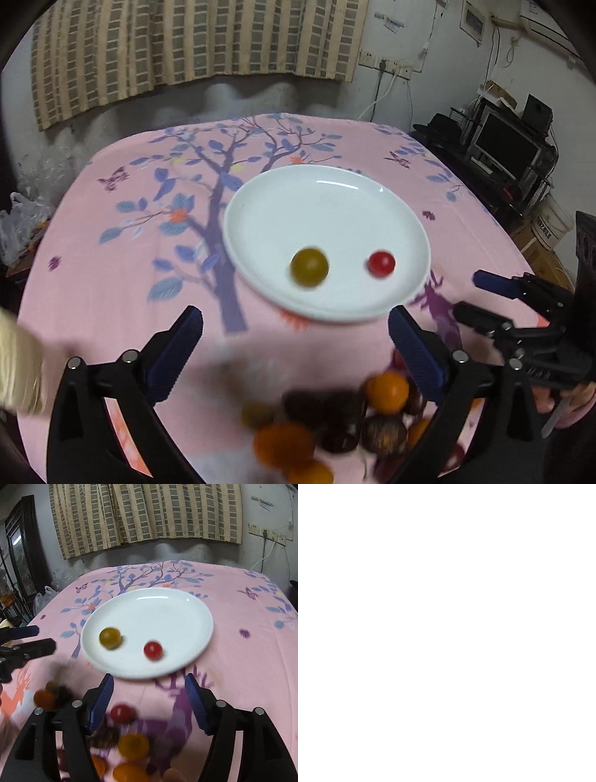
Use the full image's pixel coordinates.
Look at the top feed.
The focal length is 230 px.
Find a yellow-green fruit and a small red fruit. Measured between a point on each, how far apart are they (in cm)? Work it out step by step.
Yellow-green fruit: at (309, 267), depth ≈ 21.5 cm
Small red fruit: at (381, 263), depth ≈ 23.8 cm
Gap in the image plane ≈ 8.0 cm
Depth gap = 23.8 - 21.5 = 2.3 cm
Straight-line distance = √(gap in the image plane² + depth gap²) = √(8.0² + 2.3²) = 8.3 cm
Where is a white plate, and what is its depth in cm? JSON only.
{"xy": [335, 209], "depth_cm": 32.4}
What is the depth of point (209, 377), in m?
0.166
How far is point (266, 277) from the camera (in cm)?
22.7
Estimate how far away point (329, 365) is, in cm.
18.6
